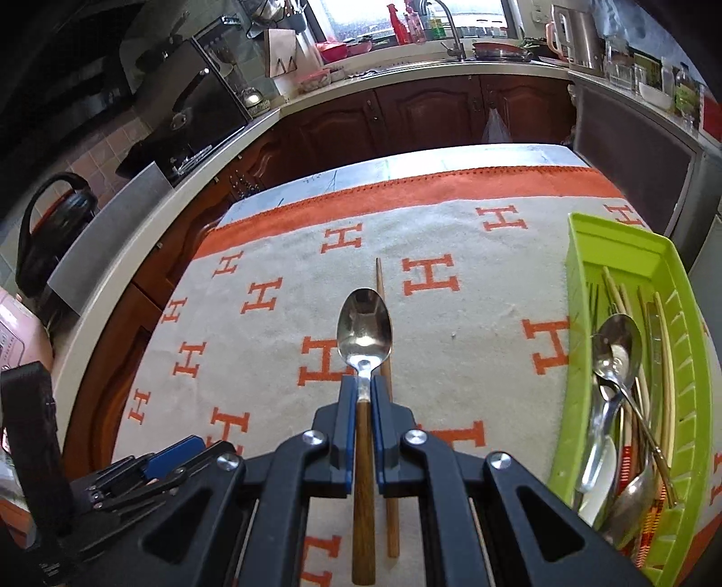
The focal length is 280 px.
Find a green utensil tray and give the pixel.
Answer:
[582,316]

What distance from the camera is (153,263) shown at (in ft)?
1.317

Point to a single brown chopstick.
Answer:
(381,289)

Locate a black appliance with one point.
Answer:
[49, 225]

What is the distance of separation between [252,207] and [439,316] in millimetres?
418

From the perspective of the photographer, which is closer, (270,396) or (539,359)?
(539,359)

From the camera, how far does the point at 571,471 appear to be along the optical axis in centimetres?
8.5

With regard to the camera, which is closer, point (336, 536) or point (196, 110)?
point (336, 536)

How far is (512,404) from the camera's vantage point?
15.0 cm

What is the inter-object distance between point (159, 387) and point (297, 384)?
0.199 meters

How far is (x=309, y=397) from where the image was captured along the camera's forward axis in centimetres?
19.7

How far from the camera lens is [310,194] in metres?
0.409

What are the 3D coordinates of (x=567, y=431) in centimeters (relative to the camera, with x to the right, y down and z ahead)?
(11.7, 6.8, 11.4)

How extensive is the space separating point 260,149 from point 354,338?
2.745ft

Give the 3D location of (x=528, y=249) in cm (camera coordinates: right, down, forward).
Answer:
(15.3, -5.7, 21.6)

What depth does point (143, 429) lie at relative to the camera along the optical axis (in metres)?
0.224

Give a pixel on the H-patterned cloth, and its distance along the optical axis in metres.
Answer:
(474,343), 0.184 metres

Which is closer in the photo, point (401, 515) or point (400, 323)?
point (401, 515)

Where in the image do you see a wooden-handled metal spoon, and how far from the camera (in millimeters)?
(365, 325), 142 millimeters

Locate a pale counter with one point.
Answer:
[406, 74]

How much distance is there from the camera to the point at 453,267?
0.753 feet

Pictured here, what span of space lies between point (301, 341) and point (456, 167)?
0.315 metres

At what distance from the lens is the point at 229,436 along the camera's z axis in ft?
0.637
